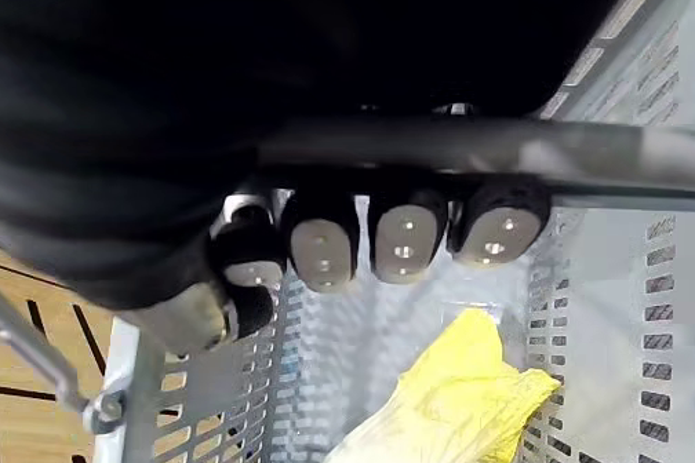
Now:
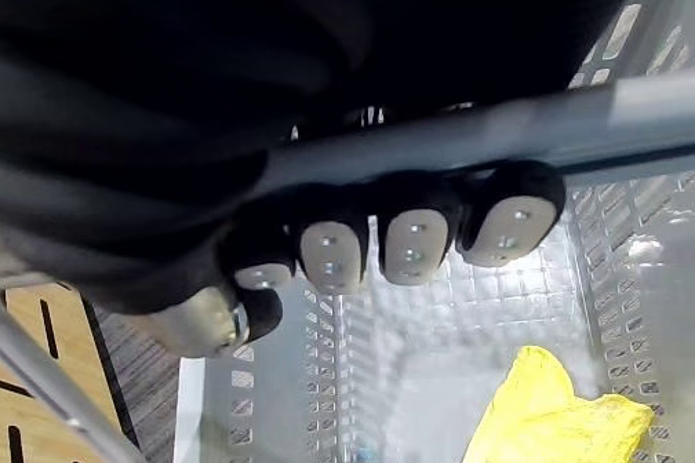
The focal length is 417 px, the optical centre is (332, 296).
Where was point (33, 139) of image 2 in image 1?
on the gripper
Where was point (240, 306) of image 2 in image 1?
on the gripper
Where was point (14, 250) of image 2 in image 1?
on the gripper
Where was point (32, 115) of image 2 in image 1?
on the gripper
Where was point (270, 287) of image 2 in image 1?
on the gripper
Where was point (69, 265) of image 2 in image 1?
on the gripper
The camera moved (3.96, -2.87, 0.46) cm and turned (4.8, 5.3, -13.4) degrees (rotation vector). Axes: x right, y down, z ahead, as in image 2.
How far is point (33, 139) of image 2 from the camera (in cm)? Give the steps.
Same point in image 1: it moves with the camera, so can't triangulate
Depth by eye ≈ 5.2 cm
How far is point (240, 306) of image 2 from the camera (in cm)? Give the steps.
Same point in image 1: it moves with the camera, so can't triangulate
Depth by eye ≈ 9.4 cm
